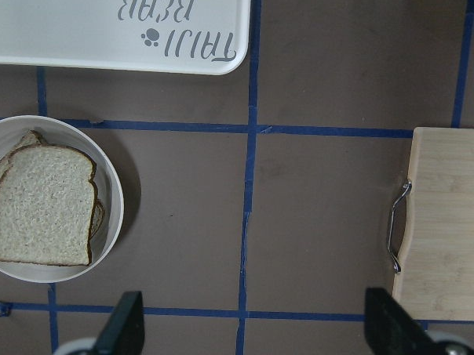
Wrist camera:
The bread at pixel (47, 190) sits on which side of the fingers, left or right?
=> left
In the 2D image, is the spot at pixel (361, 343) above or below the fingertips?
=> below
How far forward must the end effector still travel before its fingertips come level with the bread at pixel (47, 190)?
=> about 24.4cm
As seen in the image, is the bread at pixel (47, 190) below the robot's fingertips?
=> no
